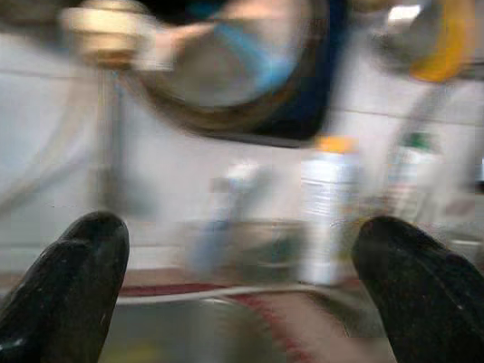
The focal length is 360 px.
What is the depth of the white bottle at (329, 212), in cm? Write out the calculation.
Actual size: about 22.7 cm
Edge pixels: (328, 284), (331, 137)
Size in the image = sqrt((331 - 328)^2 + (284 - 137)^2) = 147 px
Distance = focal length * actual size / size in the image = 360 * 22.7 / 147 = 55.6 cm
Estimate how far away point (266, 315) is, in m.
0.466
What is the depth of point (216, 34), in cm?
45.8
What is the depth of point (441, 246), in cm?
7.9
